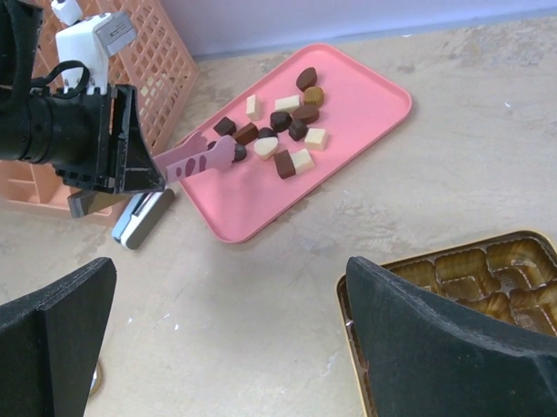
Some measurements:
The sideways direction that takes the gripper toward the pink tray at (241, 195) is right.
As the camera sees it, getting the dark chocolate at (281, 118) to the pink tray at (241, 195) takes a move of 5.6 centimetres to the left, 10.9 centimetres down and 1.9 centimetres back.
